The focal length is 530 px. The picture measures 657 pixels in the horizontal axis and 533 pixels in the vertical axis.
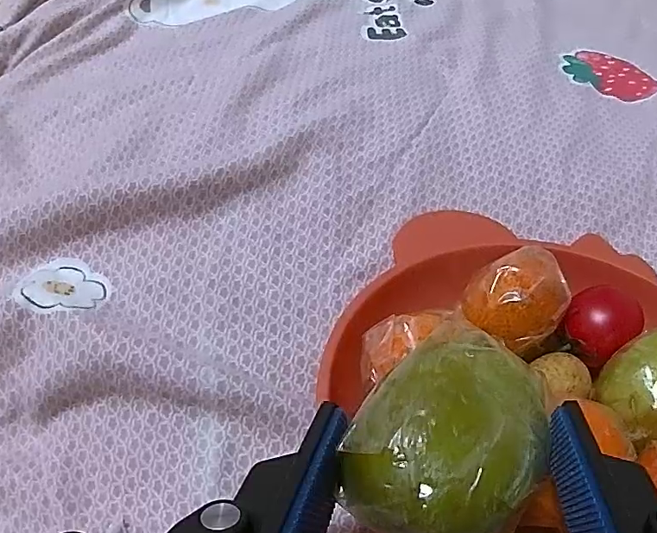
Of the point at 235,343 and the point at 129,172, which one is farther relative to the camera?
the point at 129,172

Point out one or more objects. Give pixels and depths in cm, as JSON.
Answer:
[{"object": "red tomato", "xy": [603, 319], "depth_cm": 16.2}, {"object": "small brown fruit", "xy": [563, 377], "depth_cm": 15.1}, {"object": "large wrapped green fruit", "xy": [446, 449], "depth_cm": 9.5}]

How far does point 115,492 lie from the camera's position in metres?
0.138

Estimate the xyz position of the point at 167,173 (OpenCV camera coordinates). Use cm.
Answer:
(-6.3, -3.5, 19.6)

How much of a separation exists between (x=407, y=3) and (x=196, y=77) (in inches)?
6.47

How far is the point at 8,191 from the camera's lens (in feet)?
0.625

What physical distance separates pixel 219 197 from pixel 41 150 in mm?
97

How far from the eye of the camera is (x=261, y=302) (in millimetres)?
177

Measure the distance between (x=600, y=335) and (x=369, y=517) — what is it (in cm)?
10.5

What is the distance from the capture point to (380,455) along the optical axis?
10.0 centimetres

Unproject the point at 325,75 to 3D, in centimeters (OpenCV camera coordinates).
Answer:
(-0.4, -9.5, 25.5)

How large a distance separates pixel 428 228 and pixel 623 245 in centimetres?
8.4

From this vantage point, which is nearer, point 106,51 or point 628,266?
point 628,266

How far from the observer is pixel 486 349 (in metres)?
0.116

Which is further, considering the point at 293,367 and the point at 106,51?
the point at 106,51

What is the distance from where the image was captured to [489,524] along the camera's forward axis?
9.4 centimetres

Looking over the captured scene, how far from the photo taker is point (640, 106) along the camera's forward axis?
0.263 meters

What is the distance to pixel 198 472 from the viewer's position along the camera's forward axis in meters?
0.143
